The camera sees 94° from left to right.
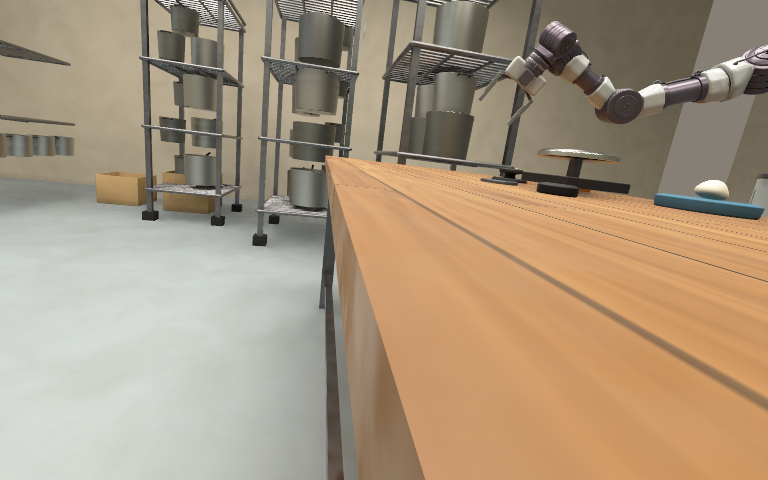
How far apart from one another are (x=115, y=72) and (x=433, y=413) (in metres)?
5.957

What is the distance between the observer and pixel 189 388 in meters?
1.198

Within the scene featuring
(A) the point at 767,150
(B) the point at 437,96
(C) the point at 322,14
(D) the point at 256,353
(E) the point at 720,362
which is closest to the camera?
(E) the point at 720,362

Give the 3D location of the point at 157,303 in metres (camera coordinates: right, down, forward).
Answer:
(-1.112, 0.312, 1.753)

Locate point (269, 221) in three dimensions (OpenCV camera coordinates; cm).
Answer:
(-120.4, -19.4, 375.3)

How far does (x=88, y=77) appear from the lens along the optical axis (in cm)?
444.2

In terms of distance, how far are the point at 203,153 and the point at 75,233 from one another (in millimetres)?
2478

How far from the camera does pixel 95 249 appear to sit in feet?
7.821

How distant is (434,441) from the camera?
0.135 ft

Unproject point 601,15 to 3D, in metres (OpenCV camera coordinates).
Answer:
(3.216, -3.319, 5.278)

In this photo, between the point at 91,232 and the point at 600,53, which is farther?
the point at 600,53

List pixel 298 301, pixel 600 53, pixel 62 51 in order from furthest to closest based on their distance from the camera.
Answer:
1. pixel 600 53
2. pixel 62 51
3. pixel 298 301

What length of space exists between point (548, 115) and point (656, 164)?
2.223 meters

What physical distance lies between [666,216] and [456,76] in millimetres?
1863

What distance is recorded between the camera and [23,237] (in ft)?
8.016

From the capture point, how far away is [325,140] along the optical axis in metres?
2.922

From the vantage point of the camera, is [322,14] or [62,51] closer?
[322,14]

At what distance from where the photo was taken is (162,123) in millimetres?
3285

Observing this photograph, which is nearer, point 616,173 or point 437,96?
point 437,96

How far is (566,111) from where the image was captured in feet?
18.213

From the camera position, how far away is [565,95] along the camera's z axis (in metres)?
5.486

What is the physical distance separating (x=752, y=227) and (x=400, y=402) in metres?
0.605

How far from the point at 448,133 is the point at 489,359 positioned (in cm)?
219.9
